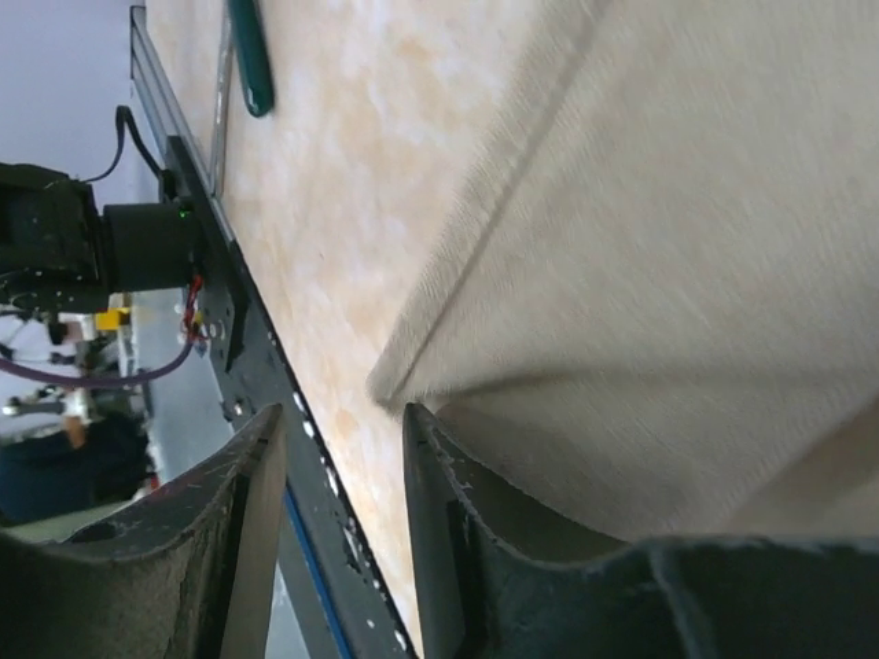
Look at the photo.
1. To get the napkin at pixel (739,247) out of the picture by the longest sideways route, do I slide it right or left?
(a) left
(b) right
(a)
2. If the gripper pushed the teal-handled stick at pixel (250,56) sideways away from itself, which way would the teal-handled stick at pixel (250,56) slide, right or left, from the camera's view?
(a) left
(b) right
(a)
